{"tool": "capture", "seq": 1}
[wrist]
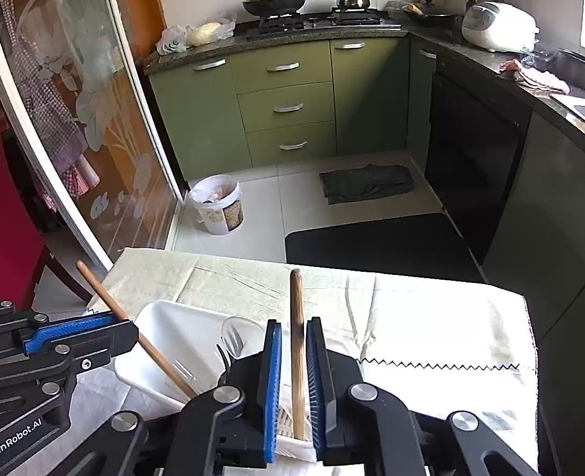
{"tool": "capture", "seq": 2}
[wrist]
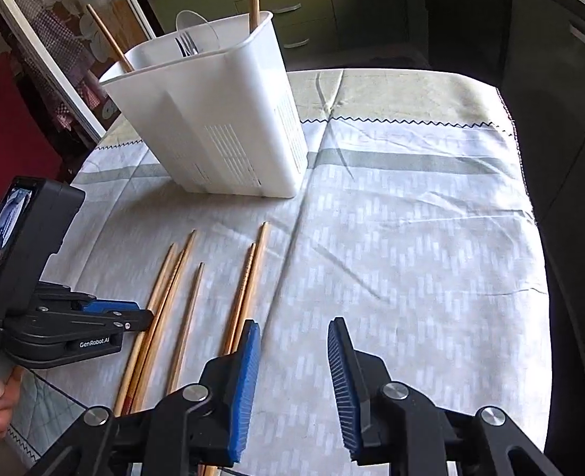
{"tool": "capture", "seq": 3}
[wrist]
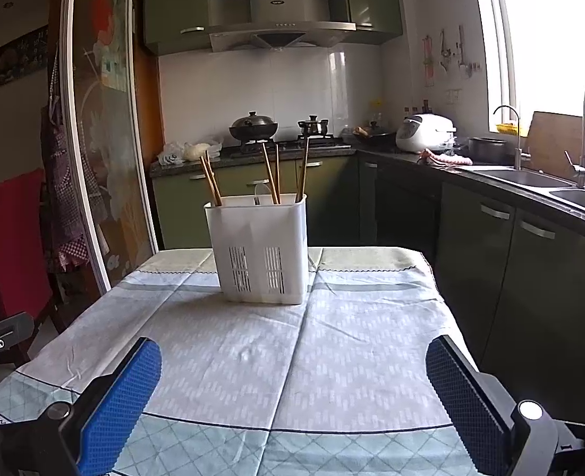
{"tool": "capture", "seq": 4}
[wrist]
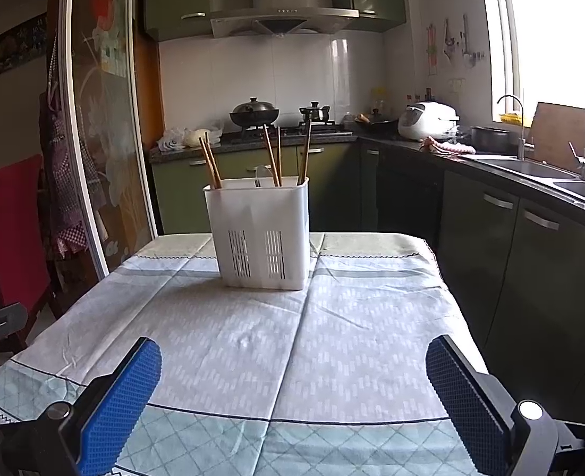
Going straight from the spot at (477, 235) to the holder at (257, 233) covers 0.86 meters.
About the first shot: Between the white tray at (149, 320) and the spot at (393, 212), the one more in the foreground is the white tray at (149, 320).
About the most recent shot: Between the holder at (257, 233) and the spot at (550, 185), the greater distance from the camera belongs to the spot at (550, 185).
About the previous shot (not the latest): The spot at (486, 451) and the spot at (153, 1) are 2.37 meters apart.
